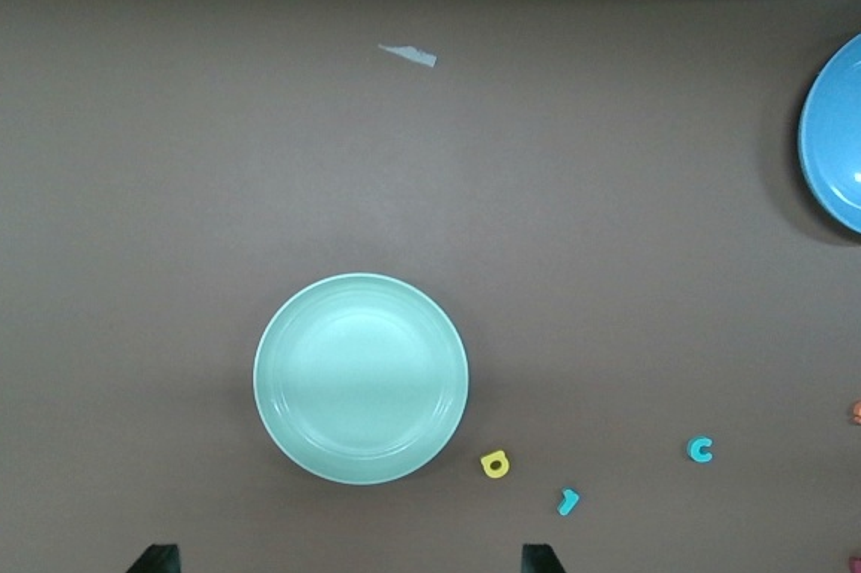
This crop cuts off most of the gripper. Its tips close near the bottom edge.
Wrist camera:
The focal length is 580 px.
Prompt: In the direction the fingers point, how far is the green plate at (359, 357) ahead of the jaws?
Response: 39.0 cm

